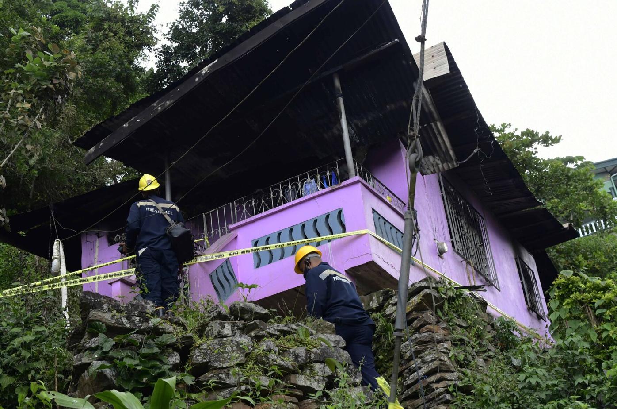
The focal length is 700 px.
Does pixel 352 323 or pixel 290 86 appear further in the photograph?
pixel 290 86

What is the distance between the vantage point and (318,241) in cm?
955

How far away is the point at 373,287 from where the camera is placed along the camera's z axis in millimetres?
9922

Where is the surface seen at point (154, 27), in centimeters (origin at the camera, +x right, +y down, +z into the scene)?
(-421, -485, 1925)

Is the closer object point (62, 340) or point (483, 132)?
point (62, 340)

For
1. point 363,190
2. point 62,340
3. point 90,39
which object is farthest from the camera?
point 90,39

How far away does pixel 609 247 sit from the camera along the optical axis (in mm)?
18562

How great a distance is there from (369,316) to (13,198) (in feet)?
29.9

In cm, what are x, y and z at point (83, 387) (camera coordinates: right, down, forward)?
(-181, 146, 564)

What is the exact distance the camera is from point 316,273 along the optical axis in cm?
764

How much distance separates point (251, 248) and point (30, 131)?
3249 mm

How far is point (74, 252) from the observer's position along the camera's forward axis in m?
13.7

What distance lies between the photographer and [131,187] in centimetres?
1223

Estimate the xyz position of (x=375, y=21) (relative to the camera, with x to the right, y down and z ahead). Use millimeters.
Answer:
(918, -2495, 9562)

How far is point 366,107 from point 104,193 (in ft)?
15.7

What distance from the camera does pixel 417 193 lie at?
1173 cm

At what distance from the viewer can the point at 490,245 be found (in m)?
14.9

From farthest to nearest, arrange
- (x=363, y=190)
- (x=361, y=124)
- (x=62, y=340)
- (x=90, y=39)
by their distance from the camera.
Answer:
1. (x=90, y=39)
2. (x=361, y=124)
3. (x=363, y=190)
4. (x=62, y=340)

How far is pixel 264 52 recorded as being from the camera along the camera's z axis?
393 inches

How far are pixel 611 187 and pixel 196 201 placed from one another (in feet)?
82.0

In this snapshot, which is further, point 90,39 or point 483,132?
point 90,39

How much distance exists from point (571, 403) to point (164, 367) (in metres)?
3.56

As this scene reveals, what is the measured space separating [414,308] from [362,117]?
4.13 meters
